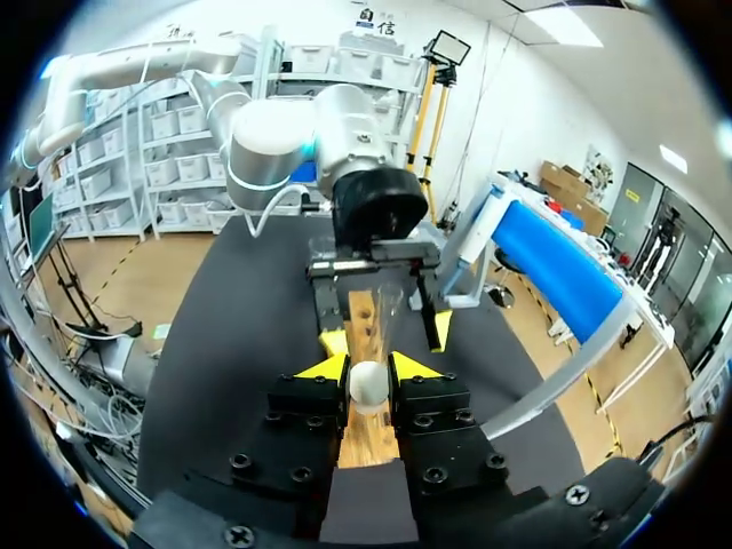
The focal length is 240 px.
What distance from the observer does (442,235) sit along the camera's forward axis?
0.679m

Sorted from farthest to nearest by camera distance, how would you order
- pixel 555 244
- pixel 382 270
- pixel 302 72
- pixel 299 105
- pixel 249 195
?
pixel 302 72 > pixel 382 270 > pixel 249 195 > pixel 299 105 > pixel 555 244

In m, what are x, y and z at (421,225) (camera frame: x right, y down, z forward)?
(0.162, -0.134, 0.759)

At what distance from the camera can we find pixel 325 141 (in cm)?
25.3

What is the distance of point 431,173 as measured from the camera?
7.853 feet

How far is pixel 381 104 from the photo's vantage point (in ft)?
4.531

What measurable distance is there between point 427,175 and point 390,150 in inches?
18.05

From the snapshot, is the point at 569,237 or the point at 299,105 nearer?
the point at 299,105

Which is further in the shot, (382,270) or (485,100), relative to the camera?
(485,100)

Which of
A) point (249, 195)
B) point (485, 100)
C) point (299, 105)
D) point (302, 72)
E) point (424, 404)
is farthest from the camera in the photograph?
point (485, 100)

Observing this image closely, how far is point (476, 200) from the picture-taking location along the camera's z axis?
0.358 m

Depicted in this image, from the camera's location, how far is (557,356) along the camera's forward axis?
1324 millimetres

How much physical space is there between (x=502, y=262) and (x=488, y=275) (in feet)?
1.485

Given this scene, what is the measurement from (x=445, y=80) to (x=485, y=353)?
1981 mm

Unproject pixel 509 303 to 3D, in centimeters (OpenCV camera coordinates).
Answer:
(114.0, 29.8, 174.3)

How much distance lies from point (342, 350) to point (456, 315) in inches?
13.98

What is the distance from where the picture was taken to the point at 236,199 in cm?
31.2

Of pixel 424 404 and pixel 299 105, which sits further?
pixel 299 105

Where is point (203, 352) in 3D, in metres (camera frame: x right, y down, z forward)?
(-0.276, 0.140, 0.308)

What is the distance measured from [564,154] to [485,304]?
143.21 inches

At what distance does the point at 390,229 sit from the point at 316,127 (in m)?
0.185

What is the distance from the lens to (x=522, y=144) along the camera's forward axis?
7.531ft

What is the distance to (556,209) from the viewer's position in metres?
1.596
